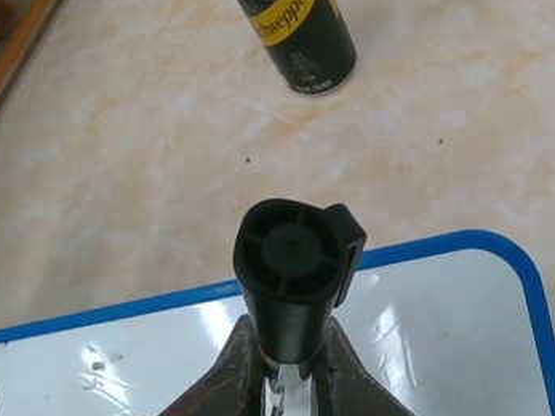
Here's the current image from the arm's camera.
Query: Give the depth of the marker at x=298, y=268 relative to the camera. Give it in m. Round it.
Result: roughly 0.08 m
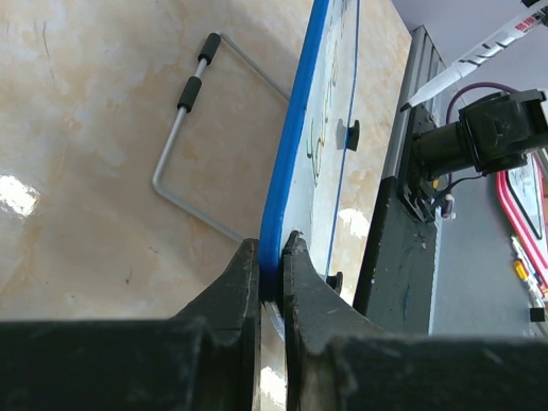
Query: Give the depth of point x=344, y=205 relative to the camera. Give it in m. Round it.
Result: roughly 0.41 m
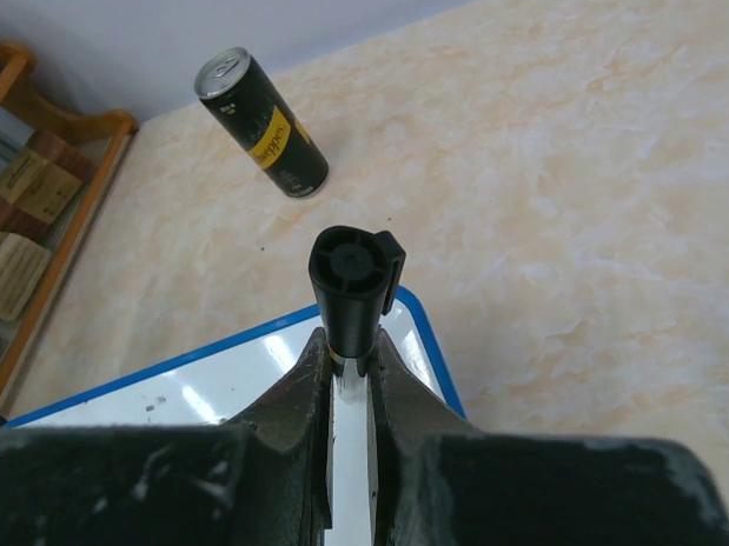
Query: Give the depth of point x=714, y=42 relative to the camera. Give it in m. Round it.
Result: roughly 0.37 m
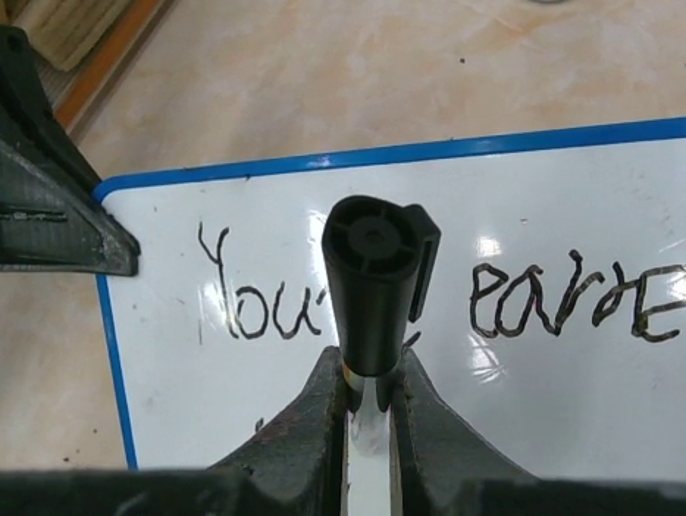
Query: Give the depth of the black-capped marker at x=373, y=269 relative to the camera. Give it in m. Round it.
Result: roughly 0.07 m
